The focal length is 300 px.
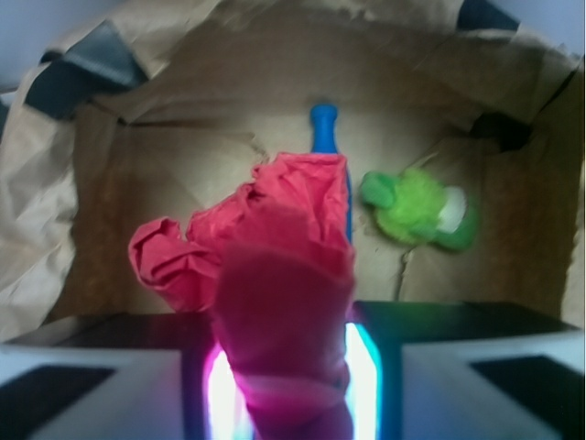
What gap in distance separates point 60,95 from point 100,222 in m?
0.121

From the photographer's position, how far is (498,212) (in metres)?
0.189

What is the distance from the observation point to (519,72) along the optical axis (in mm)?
112

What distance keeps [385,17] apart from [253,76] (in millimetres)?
87

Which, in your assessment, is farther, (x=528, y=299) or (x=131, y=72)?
(x=528, y=299)

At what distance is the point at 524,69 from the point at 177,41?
13.3 centimetres

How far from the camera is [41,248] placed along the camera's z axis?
0.101 m

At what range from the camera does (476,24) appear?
0.099 m

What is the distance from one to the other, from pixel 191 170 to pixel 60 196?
10.4 centimetres

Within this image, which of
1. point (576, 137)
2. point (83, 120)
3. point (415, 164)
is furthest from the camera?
point (415, 164)

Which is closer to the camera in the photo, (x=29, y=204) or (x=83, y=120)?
(x=29, y=204)

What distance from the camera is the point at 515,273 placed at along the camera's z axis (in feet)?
0.585

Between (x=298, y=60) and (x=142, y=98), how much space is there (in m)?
0.094

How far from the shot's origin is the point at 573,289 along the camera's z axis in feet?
0.295

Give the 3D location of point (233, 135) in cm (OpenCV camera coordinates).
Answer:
(-3.1, -6.0, 20.4)

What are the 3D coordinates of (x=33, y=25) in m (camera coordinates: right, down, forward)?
(-0.190, -0.154, 0.206)

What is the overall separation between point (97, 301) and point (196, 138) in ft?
0.409

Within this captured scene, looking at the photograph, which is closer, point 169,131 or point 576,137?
point 576,137

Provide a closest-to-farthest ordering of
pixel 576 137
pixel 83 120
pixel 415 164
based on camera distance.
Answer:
1. pixel 576 137
2. pixel 83 120
3. pixel 415 164

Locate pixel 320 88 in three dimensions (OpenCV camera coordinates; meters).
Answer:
(0.027, -0.087, 0.190)

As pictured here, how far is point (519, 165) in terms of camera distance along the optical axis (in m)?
0.171

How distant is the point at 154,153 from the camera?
20.4 cm

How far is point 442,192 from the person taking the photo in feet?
0.574
